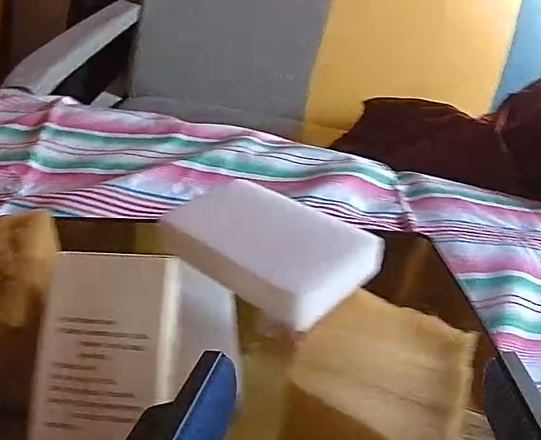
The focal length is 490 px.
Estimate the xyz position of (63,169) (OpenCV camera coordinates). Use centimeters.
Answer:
(-17.7, -4.2, 38.8)

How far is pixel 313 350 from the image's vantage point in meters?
0.19

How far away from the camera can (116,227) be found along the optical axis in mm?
269

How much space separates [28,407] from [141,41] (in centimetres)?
88.2

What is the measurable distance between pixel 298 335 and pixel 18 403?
0.13 metres

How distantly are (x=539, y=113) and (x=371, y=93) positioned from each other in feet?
1.54

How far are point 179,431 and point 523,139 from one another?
21.61 inches

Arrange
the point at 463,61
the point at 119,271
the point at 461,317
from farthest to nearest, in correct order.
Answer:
the point at 463,61 → the point at 461,317 → the point at 119,271

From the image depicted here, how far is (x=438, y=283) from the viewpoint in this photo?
0.921 feet

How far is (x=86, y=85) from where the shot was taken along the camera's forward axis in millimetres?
1016

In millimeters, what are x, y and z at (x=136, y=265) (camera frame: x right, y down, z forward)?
(-54, 18, 190)

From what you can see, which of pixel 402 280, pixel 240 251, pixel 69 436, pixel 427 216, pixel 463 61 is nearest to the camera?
pixel 69 436

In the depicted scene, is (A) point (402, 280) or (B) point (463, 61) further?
(B) point (463, 61)

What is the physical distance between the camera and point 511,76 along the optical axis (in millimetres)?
913

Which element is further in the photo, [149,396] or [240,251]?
[240,251]

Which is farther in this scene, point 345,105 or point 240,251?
point 345,105

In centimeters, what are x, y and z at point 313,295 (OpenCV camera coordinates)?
(1.7, 3.1, 19.7)

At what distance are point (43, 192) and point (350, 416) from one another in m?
0.29

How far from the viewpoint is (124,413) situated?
15.5cm

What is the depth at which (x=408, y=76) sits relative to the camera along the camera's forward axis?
92.9cm

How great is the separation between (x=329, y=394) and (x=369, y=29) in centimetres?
86.0

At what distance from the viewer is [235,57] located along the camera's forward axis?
93.8 cm

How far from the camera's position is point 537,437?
2.90 inches
